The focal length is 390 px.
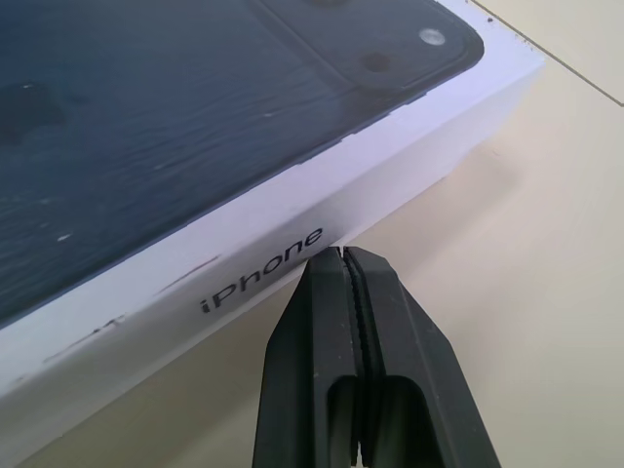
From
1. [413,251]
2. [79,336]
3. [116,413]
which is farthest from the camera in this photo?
[413,251]

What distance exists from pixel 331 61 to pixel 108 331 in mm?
74

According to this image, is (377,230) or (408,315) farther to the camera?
(377,230)

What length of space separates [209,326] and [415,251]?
0.230 feet

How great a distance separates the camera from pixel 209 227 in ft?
0.22

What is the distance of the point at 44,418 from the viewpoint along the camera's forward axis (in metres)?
0.07

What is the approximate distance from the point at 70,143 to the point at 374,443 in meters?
0.08

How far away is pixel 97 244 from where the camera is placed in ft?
0.21

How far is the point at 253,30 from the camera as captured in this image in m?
0.09

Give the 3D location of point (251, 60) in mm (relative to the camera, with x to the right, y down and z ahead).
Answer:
(-13, -40, 88)

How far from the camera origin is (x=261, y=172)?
73mm

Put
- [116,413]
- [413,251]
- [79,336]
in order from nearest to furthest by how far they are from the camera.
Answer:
1. [79,336]
2. [116,413]
3. [413,251]

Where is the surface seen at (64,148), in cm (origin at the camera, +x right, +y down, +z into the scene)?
(-4.6, -1.6, 7.2)

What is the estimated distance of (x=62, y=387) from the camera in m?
0.07

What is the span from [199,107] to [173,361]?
5.8 centimetres

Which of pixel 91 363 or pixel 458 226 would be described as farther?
pixel 458 226

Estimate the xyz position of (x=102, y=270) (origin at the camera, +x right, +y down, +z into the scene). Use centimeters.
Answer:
(-3.3, 0.6, 6.1)

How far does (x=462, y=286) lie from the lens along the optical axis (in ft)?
0.39

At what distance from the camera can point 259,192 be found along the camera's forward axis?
2.82 inches

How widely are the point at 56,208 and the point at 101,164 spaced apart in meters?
0.01

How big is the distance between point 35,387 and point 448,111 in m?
0.10

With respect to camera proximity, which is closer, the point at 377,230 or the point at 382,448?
the point at 382,448

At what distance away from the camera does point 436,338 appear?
6.6cm
